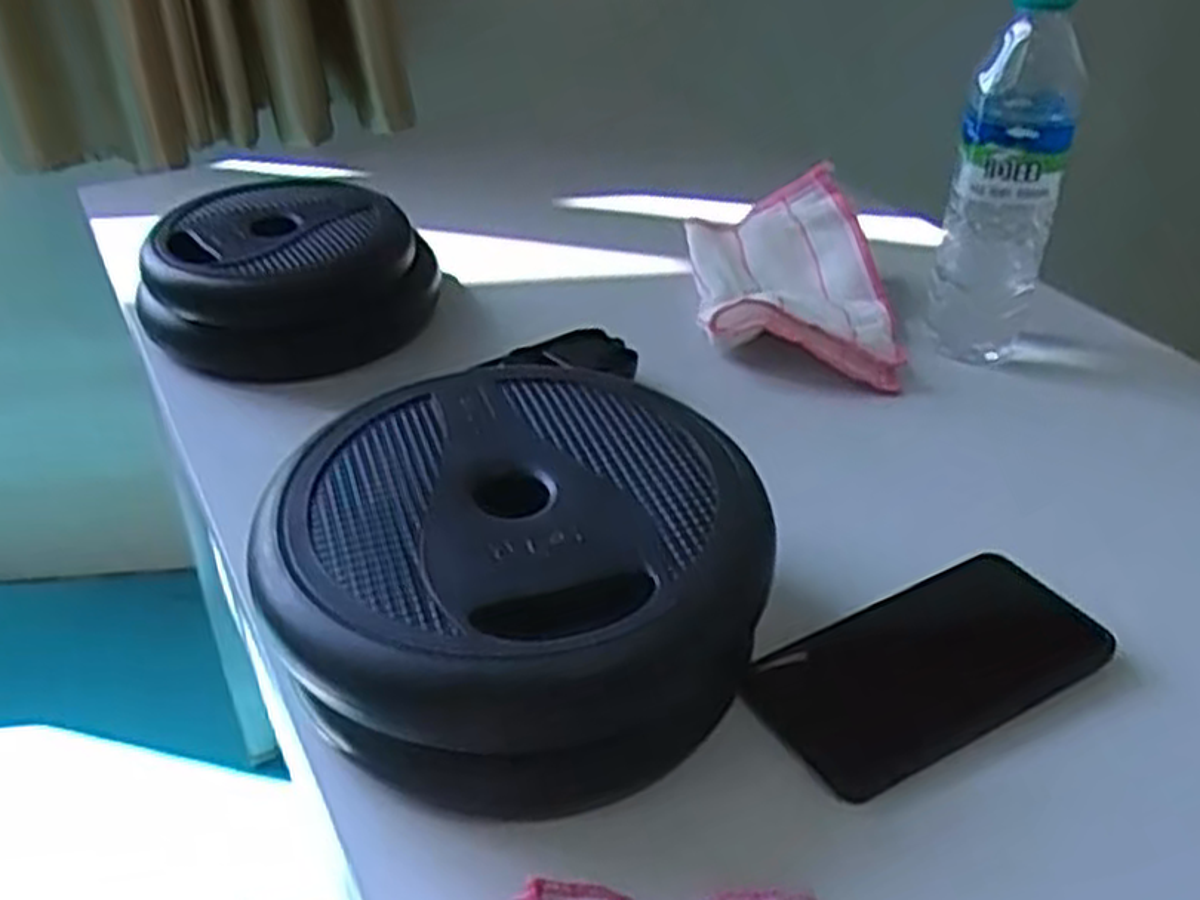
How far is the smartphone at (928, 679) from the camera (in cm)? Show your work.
Opposite edges: (785, 746), (1059, 594)
Real size across the line of sight ≈ 13.3 cm
Size in the image = √((1059 - 785)² + (746 - 594)²) = 313 px
Focal length ≈ 1060 px
Distance from the camera = focal length · real size / size in the image = 1060 · 13.3 / 313 = 45.0 cm
